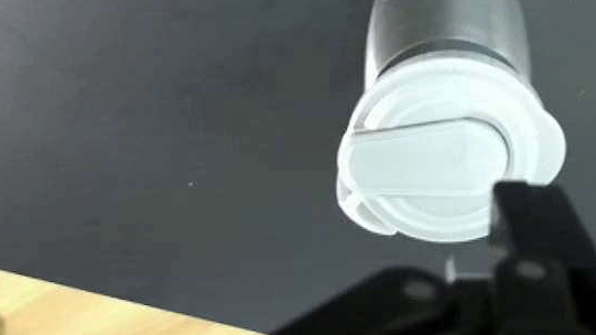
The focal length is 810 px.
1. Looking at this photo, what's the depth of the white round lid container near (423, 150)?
Approx. 33.8 cm
